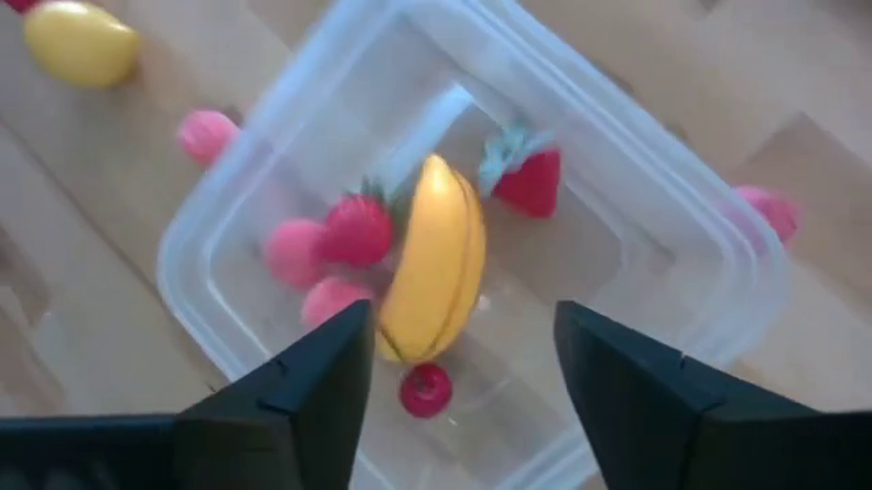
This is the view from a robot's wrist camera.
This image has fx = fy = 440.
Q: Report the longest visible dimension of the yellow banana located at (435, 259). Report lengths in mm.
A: 86 mm
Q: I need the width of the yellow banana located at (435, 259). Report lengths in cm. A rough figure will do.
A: 4 cm
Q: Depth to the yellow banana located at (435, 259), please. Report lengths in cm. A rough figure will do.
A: 19 cm
